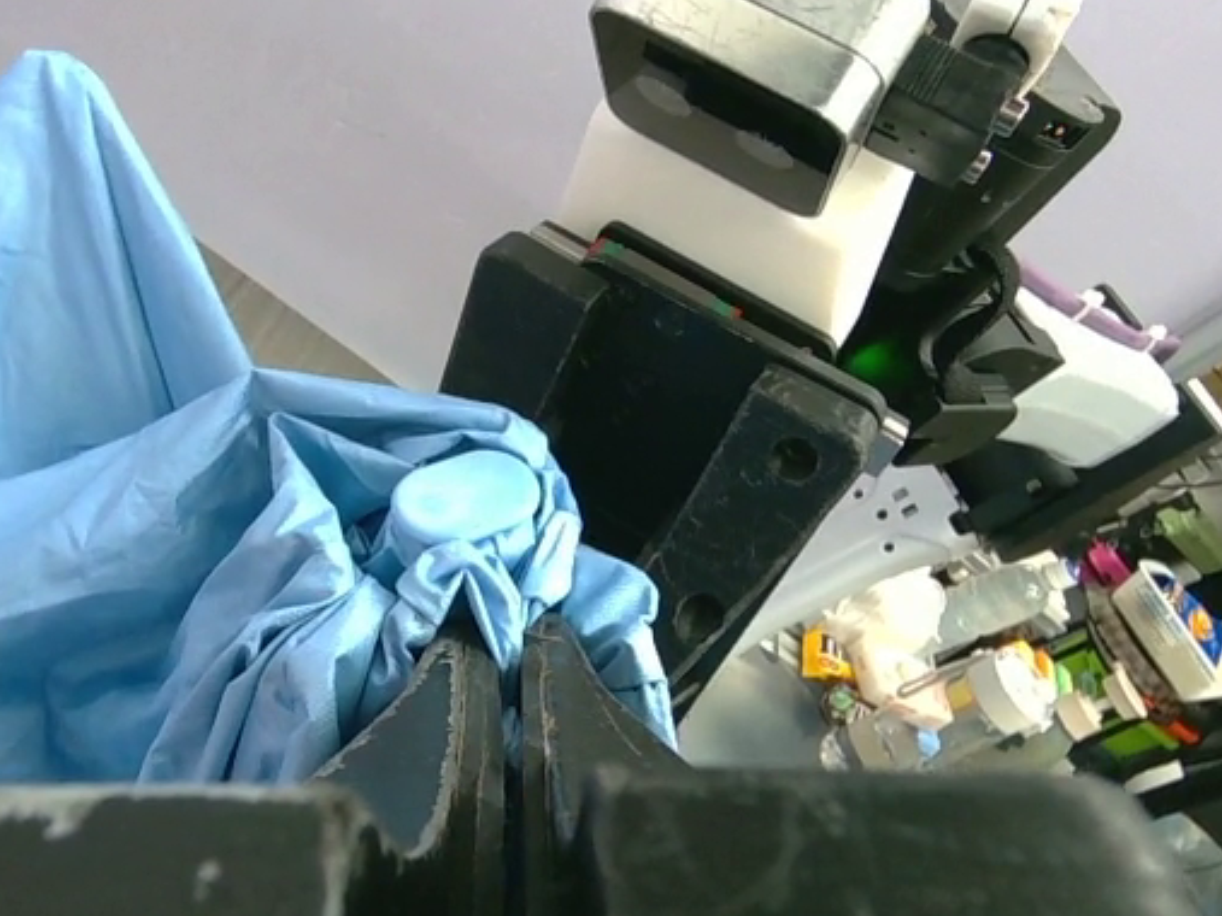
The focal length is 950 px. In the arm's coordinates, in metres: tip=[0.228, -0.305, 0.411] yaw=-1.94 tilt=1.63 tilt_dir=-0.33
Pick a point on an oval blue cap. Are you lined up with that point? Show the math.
Oval blue cap: pixel (471, 497)
Spot straight below the gripper: (508, 619)
Error right in the image ≈ -0.017 m
Error up in the image ≈ 0.004 m
Image right, in the arm's axes = (cos(yaw), sin(yaw)) = (cos(-1.94), sin(-1.94)) = (-0.361, -0.933)
Image up, in the arm's axes = (-sin(yaw), cos(yaw)) = (0.933, -0.361)
Move = error right · image right + error up · image up = -0.017 · (-0.361, -0.933) + 0.004 · (0.933, -0.361) = (0.010, 0.014) m
Target = tip + move = (0.228, -0.305) + (0.010, 0.014) = (0.238, -0.291) m
Distance to move = √(0.010² + 0.014²) = 0.017 m
Lined up (within 0.02 m)? 0.017 < 0.02, so yes
